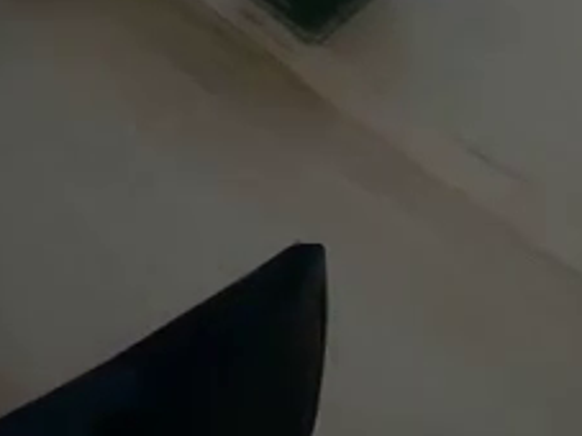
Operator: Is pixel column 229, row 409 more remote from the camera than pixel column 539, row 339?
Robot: No
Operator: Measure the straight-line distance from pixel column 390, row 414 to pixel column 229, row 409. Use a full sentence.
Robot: Pixel column 390, row 414 and pixel column 229, row 409 are 170 mm apart.
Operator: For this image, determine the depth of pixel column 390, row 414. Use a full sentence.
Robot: The camera is separated from pixel column 390, row 414 by 240 mm.
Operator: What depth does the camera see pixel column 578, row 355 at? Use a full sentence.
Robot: Pixel column 578, row 355 lies at roughly 236 mm from the camera.
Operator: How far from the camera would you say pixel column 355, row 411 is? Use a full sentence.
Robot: As far as I can tell, pixel column 355, row 411 is 242 mm from the camera.
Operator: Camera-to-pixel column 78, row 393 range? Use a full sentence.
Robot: The camera sees pixel column 78, row 393 at a depth of 73 mm.
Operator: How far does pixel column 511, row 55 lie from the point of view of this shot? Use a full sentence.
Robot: The distance between the camera and pixel column 511, row 55 comes out to 277 mm.
